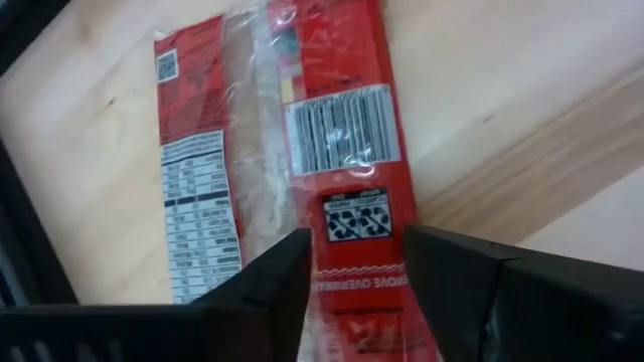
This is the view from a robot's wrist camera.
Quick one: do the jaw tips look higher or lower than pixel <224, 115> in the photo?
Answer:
lower
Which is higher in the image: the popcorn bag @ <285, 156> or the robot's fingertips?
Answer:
the popcorn bag @ <285, 156>
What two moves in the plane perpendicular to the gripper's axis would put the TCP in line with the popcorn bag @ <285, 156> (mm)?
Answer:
24 mm to the left, 25 mm up
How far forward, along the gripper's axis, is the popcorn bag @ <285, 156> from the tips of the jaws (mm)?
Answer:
15 mm
